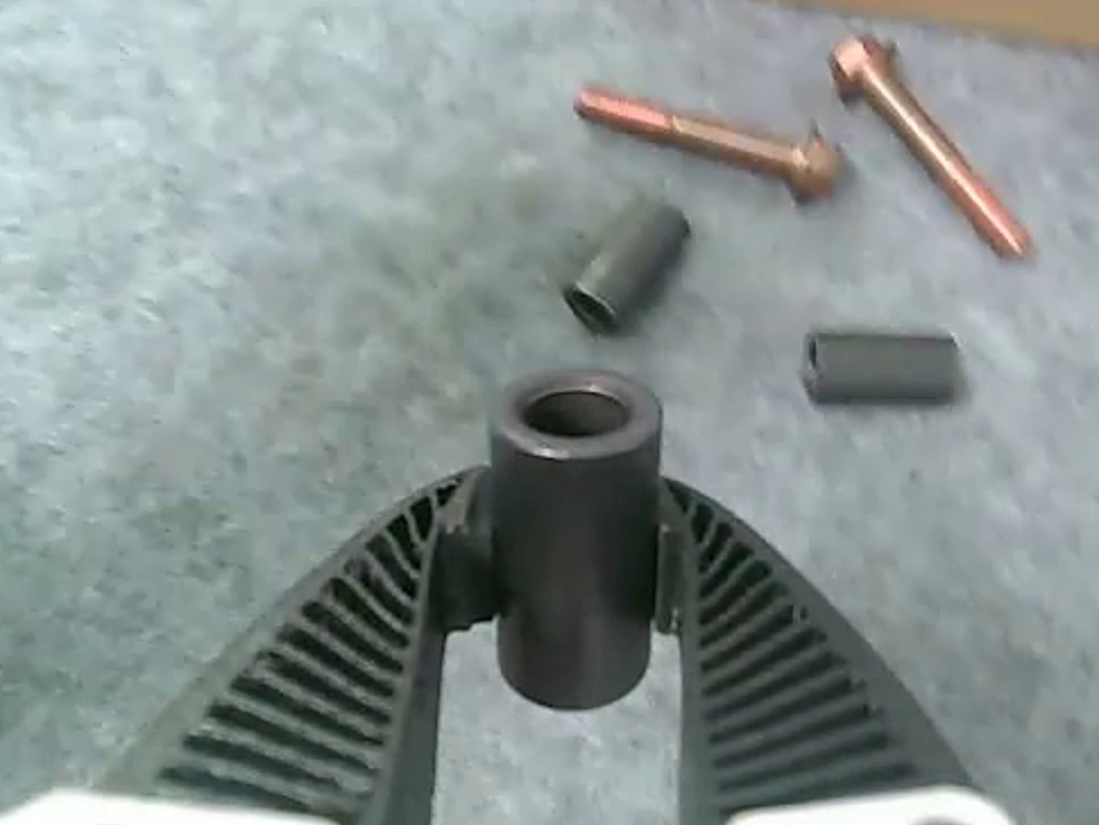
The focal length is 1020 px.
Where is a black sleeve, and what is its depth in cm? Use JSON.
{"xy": [572, 529], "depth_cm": 11.1}
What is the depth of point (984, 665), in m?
0.230
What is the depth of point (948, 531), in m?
0.244
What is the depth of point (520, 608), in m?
0.118
